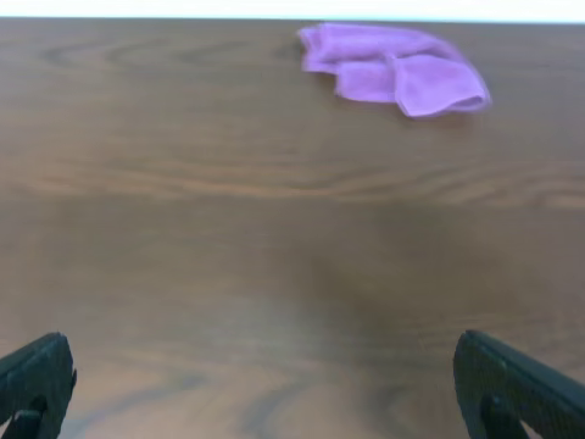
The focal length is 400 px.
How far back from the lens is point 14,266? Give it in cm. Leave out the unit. 35.1
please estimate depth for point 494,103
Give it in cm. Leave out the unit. 51.8
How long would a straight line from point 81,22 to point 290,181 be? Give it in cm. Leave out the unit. 43.9
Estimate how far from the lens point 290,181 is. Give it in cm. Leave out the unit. 42.9
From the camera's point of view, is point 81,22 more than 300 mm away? yes
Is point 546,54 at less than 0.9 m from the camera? yes
